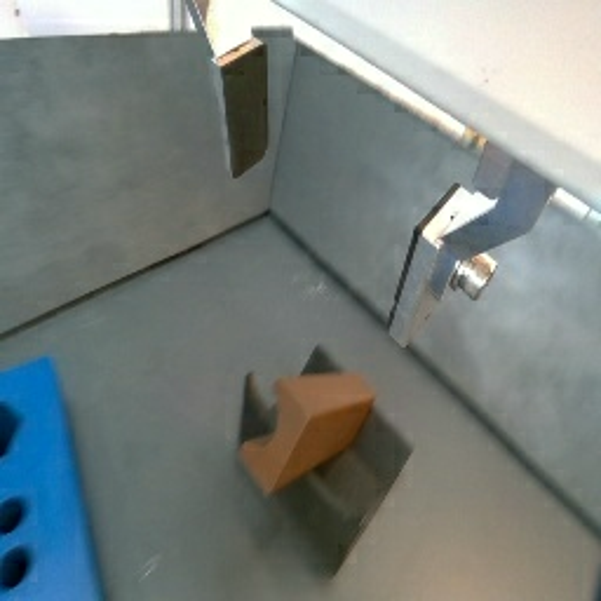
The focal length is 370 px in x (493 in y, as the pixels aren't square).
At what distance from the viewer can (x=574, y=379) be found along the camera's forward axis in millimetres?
386

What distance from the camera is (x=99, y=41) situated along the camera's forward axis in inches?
16.36

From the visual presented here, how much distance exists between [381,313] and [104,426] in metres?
0.326

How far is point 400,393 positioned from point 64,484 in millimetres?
324

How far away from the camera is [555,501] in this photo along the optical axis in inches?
14.61

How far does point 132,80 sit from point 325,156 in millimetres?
265

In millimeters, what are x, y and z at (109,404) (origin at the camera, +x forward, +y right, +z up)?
(341, -172, -72)

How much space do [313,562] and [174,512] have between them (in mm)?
116

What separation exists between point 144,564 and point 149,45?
43.1 cm

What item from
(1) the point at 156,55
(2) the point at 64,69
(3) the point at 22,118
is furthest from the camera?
(1) the point at 156,55

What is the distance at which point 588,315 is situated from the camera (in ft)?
1.287

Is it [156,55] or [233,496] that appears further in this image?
[156,55]

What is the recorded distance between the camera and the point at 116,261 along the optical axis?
0.422 metres

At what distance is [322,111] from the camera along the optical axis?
560 mm

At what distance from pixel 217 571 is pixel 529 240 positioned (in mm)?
421

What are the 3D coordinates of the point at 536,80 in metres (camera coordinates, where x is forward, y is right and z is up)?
(0.062, 0.041, 0.028)

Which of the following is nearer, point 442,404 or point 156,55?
point 442,404

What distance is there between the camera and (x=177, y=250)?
0.468 metres

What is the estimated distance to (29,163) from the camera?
0.371 meters

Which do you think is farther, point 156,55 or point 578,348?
point 156,55

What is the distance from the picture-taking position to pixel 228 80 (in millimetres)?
144

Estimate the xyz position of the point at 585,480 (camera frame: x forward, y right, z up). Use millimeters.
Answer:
(368, 295, -134)

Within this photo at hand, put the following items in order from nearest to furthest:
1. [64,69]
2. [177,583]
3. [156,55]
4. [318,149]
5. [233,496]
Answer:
[177,583]
[233,496]
[64,69]
[156,55]
[318,149]
